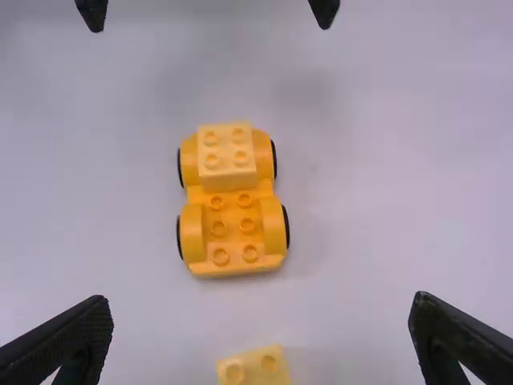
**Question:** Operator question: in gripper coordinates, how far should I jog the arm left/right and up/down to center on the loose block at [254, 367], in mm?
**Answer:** 2 millimeters left, 63 millimeters down

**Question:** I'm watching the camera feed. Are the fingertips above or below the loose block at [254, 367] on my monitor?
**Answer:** above

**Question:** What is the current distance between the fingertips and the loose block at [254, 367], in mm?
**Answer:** 68 millimeters

